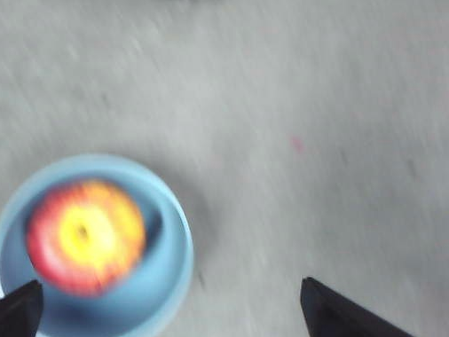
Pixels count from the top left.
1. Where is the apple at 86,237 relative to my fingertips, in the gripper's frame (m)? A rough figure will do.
Left by 0.05 m, down by 0.04 m, forward by 0.11 m
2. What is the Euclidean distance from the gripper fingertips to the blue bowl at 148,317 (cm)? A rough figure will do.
13 cm
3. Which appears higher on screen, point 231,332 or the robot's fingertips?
The robot's fingertips
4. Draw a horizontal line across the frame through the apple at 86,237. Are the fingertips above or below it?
Below
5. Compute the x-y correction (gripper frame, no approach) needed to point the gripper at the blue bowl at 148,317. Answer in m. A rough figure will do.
Left by 0.02 m, down by 0.09 m
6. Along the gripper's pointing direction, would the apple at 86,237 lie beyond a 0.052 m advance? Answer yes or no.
Yes
